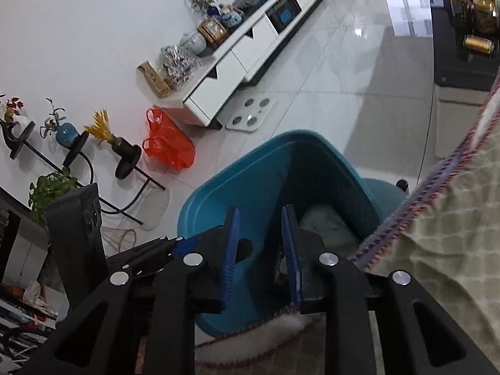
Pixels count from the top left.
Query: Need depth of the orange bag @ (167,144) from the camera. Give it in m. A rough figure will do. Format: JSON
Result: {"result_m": 1.4}
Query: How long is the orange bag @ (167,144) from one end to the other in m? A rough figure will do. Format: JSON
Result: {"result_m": 0.4}
